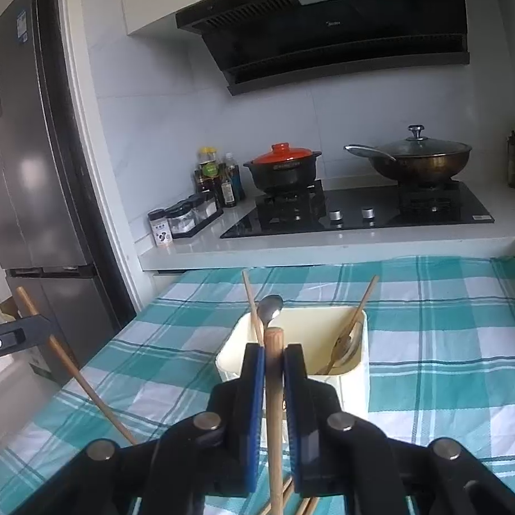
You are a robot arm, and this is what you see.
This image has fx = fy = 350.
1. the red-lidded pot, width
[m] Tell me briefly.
I'd put it at 0.210 metres.
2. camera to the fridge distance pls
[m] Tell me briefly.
It's roughly 1.054 metres from the lens.
